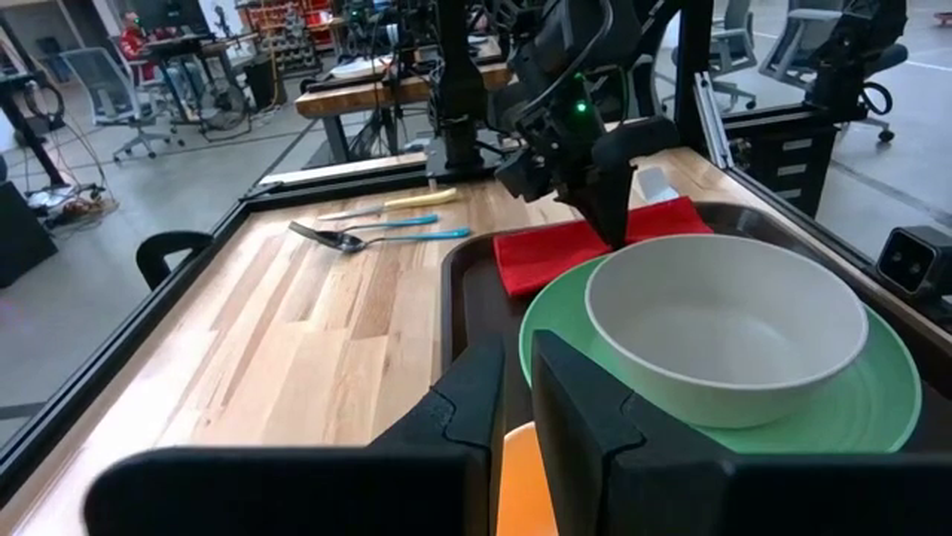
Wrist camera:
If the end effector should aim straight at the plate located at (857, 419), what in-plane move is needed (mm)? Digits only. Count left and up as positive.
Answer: (-227, -133)
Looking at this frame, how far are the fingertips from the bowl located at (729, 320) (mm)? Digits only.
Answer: 344
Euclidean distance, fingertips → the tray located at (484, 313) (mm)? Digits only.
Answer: 370
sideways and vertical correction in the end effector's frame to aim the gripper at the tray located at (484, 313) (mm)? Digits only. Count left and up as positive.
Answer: (7, -147)
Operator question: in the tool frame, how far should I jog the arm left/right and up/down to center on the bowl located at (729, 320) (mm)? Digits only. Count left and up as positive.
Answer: (-194, -116)
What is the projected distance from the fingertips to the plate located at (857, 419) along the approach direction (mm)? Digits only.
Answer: 154
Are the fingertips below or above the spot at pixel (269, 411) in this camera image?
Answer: above
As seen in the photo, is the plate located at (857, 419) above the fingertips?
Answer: no
